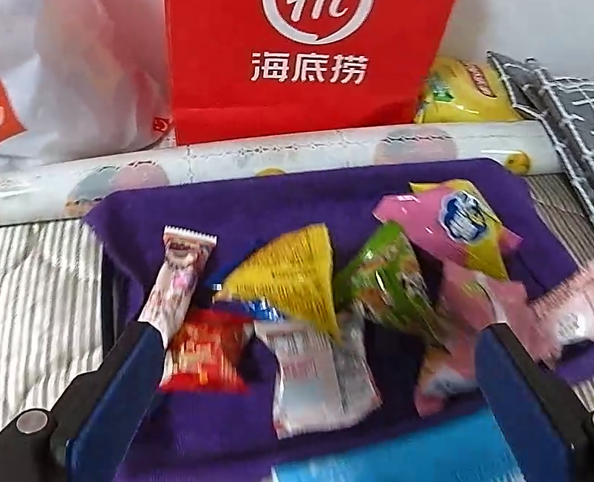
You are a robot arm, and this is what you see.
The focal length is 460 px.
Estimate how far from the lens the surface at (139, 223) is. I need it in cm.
31 centimetres
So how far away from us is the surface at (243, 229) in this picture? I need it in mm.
334 millimetres
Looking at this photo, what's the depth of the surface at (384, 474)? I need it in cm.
18 centimetres
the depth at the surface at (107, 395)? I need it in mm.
82 millimetres
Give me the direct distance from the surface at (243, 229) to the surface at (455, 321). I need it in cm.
16 centimetres
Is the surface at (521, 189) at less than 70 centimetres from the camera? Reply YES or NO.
YES
